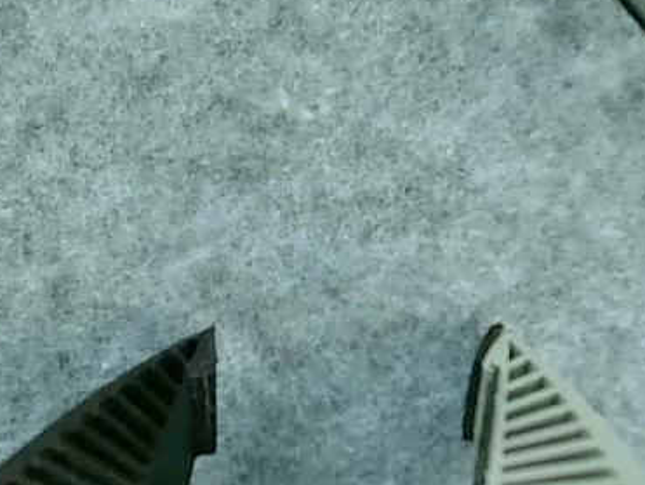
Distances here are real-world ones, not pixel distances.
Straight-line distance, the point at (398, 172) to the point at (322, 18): 0.029m.
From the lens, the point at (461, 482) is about 0.126m away.
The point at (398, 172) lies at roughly 0.130m from the camera.
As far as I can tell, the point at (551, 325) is 0.127m from the camera.
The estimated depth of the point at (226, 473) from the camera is 0.129m.
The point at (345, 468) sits 0.128m from the camera.
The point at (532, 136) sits 0.129m from the camera.
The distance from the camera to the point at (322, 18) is 0.132m.
